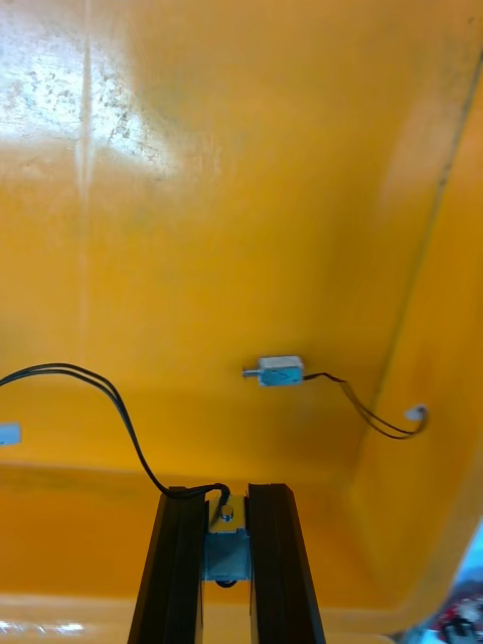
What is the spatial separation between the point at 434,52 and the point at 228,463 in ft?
0.70

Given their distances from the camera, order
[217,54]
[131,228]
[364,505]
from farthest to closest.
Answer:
[364,505], [131,228], [217,54]

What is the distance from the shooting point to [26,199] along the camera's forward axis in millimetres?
165

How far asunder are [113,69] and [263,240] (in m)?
0.09

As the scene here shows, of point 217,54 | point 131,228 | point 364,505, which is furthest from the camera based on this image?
point 364,505

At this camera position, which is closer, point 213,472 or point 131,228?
point 131,228

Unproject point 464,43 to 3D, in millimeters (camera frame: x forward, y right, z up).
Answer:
(153, 91, 105)

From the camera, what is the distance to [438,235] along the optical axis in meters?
0.17

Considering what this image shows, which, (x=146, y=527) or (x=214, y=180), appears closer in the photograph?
(x=214, y=180)

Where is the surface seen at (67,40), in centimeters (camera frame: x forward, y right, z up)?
(14.6, -6.1, 10.2)

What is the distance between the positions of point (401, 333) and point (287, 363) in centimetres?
5.9

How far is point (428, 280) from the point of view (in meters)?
0.18

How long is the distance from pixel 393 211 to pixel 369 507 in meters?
0.15

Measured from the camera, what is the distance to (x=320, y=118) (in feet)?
0.53

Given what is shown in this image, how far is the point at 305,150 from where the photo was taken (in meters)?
0.16

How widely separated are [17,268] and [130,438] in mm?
103

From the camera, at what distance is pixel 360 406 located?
21.1 centimetres

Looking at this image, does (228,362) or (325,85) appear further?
(228,362)

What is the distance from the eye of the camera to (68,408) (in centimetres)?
20.2

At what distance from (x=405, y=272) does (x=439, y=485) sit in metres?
0.09

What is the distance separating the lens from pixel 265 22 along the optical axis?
14.8cm

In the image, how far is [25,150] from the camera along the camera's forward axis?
0.16 m

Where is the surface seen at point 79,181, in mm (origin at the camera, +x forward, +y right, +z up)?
(164, -63, 54)
